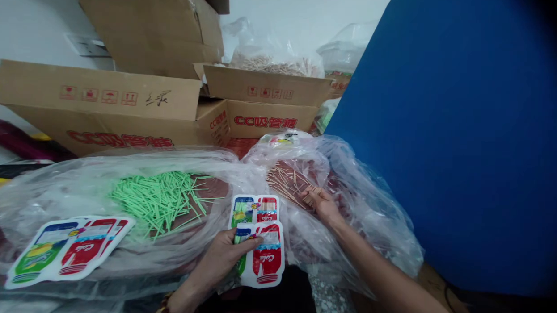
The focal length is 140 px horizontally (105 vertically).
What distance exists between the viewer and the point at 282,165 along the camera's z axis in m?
0.61

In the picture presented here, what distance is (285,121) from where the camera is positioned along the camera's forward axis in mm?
685

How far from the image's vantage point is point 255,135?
0.77 m

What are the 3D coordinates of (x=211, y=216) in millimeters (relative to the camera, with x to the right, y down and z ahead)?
(-179, 215, 369)

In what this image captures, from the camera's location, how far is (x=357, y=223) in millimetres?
400

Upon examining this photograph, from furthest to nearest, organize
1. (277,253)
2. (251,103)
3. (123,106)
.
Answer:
(251,103), (123,106), (277,253)

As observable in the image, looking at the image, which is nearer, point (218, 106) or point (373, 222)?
point (373, 222)

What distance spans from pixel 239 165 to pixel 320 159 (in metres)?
0.27

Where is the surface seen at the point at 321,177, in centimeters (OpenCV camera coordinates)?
(15.0, 9.9, 49.9)

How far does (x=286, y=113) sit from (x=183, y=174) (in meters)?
0.54

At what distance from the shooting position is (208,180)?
476 millimetres

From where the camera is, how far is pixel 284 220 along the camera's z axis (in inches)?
14.69

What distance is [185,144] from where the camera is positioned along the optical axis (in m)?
0.42

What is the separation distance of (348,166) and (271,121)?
0.43 m

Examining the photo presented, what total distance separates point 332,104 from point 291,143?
318mm

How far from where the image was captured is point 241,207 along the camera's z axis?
372 mm

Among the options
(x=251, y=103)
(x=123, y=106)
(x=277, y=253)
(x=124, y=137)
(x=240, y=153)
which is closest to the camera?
(x=277, y=253)

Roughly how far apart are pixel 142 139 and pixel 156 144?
1.55 inches

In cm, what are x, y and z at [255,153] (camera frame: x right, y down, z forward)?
(-8.1, -1.5, 48.8)

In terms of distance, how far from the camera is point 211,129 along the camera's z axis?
1.472 feet

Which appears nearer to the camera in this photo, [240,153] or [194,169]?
[194,169]

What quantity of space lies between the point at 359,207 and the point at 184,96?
618 mm

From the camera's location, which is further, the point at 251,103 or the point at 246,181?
the point at 251,103
